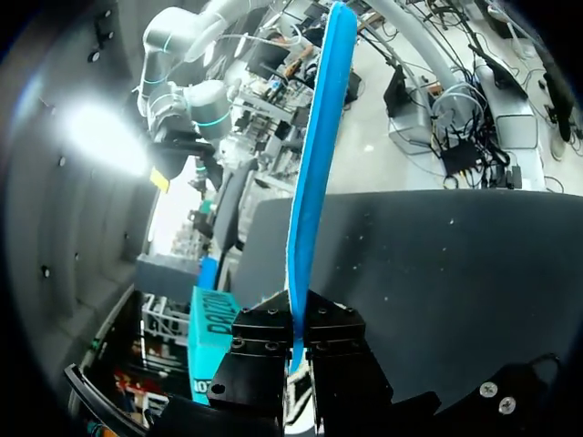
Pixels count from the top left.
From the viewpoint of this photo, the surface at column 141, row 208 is 397.3 cm away.
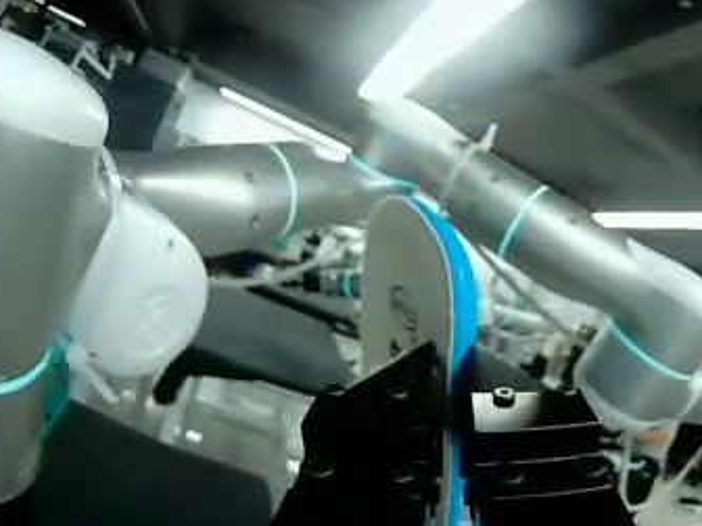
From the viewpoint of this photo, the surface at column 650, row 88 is 233.1 cm away.
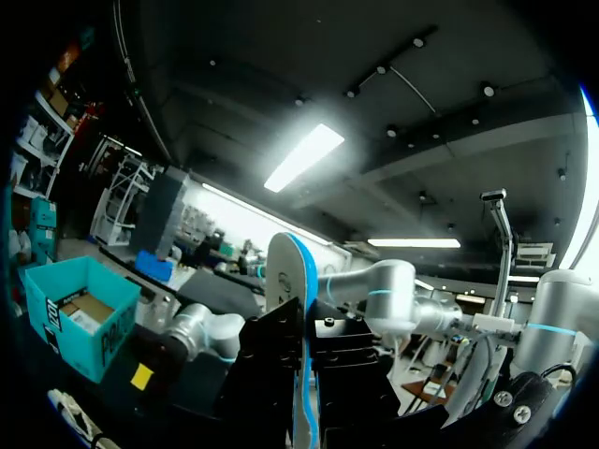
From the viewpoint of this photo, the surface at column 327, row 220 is 501.3 cm away.
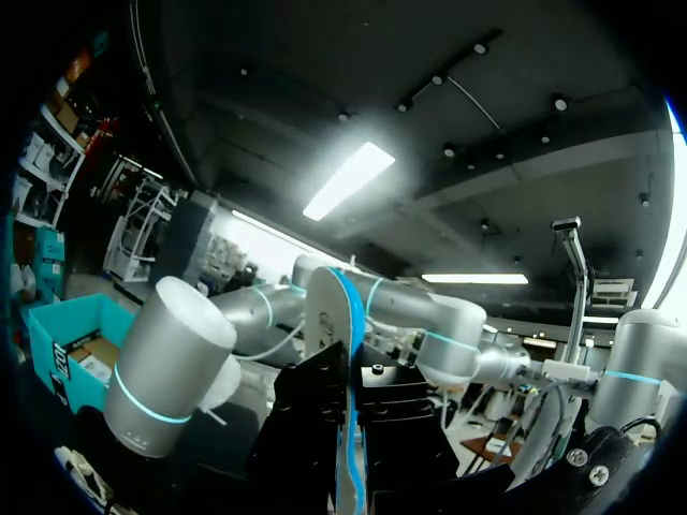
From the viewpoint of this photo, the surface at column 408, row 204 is 286.5 cm away.
